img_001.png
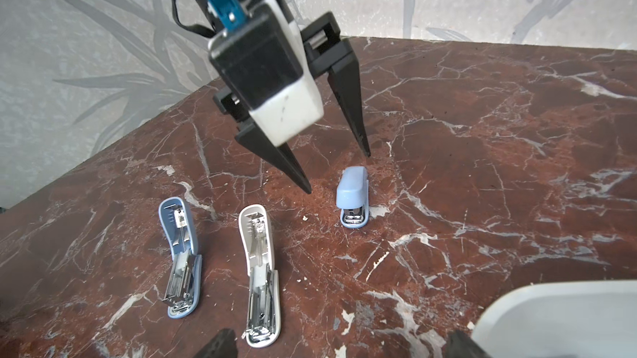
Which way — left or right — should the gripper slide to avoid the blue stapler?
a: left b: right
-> b
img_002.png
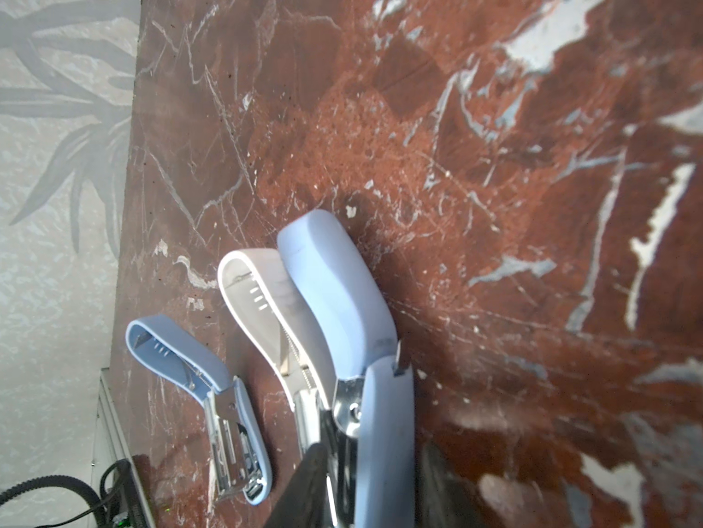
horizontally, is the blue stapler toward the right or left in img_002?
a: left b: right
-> a
